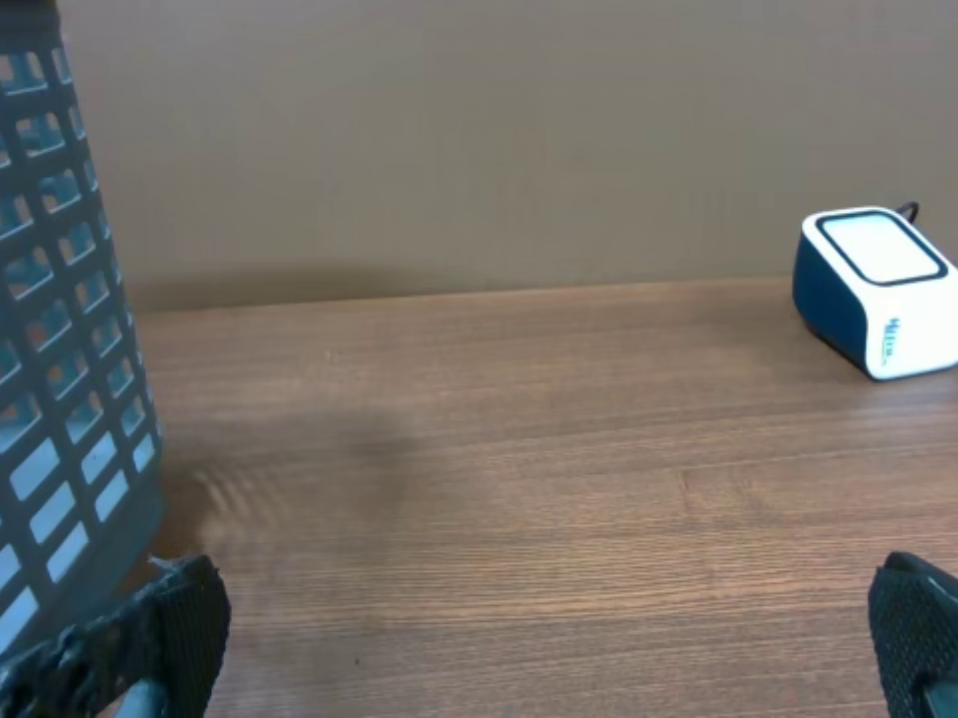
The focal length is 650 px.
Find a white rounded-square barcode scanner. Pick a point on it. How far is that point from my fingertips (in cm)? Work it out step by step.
Where the fingertips would meet: at (548, 589), depth ~ 9.5 cm
White rounded-square barcode scanner: at (885, 298), depth ~ 43.7 cm
Forward = object depth - fingertip depth = 43.7 - 9.5 = 34.2 cm
Right of the fingertips ~ 22.5 cm
Down from the fingertips ~ -7.6 cm
Straight-line distance = sqrt(forward**2 + right**2 + down**2) = sqrt(34.2**2 + 22.5**2 + (-7.6)**2) = 41.6 cm
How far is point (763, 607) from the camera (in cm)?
29.6
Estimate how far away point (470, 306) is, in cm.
59.5
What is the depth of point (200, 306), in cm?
62.5
